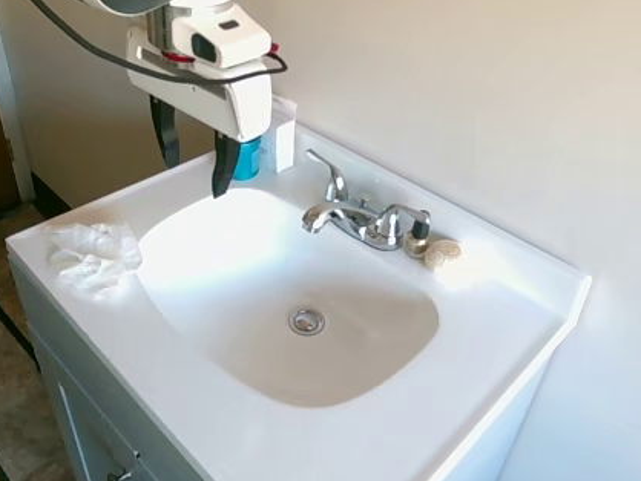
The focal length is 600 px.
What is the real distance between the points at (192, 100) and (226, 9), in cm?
10.2
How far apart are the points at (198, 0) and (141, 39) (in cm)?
11.8
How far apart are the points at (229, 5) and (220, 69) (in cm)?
6.8
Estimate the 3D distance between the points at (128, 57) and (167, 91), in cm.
7.2
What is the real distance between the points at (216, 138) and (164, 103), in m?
0.09
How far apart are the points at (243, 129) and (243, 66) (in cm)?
6.0
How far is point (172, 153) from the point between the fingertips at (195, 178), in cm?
4.3
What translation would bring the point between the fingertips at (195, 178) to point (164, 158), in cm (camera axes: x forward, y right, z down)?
1.0, -3.9, -2.4
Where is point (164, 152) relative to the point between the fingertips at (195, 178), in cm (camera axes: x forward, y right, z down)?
0.5, -3.8, -3.1
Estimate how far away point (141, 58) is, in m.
0.66
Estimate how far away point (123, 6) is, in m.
0.48
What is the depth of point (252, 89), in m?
0.58
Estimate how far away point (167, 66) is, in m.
0.64
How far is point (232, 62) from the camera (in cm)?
55.3
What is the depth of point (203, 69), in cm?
57.9
